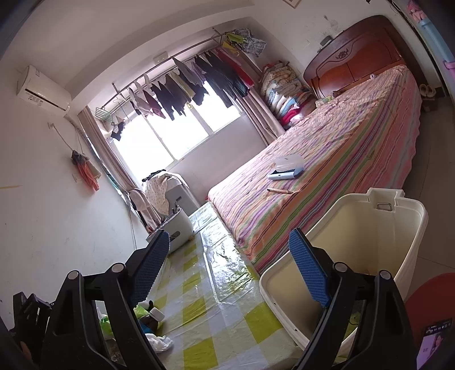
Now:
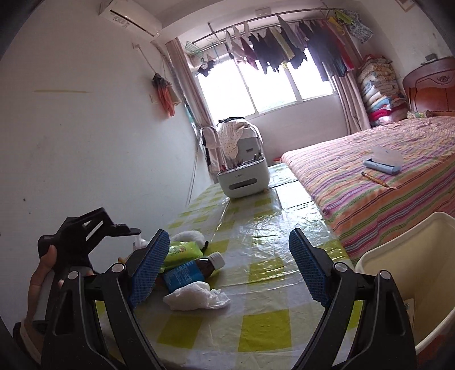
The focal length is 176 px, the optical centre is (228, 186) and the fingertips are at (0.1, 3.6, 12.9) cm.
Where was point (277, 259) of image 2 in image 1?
[200, 299]
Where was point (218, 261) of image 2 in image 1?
[157, 314]
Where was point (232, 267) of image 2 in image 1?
[170, 316]
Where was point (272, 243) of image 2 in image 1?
[197, 286]
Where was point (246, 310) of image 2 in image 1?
[184, 346]
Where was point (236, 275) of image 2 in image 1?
[174, 321]
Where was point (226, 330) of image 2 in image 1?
[175, 364]
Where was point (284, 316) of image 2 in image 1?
[209, 343]
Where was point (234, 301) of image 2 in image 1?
[175, 342]
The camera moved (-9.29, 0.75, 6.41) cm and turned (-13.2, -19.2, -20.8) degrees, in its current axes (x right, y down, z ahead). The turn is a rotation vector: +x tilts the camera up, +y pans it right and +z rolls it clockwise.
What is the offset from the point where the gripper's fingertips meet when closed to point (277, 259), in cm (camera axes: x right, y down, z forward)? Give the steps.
Match in image 1: (200, 299)
Lens distortion: too large to triangulate
Depth ≈ 26.5 cm
Right of the camera ≈ 8.0 cm
Down from the camera ≈ 12.1 cm
From the fingertips = (right, down, depth) − fingertips = (8.0, 12.1, 26.5) − (0.1, 3.6, 12.9) = (7.9, 8.5, 13.6) cm
Would closing now pinch that exact spot? no
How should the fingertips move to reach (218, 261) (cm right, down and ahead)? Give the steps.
Match in image 1: (157, 314)
Lens distortion: too large to triangulate
Depth ≈ 27.6 cm
Right of the camera ≈ -1.7 cm
Down from the camera ≈ 12.5 cm
From the fingertips = (right, down, depth) − fingertips = (-1.7, 12.5, 27.6) − (0.1, 3.6, 12.9) = (-1.8, 8.9, 14.7) cm
Would closing now pinch that exact spot? no
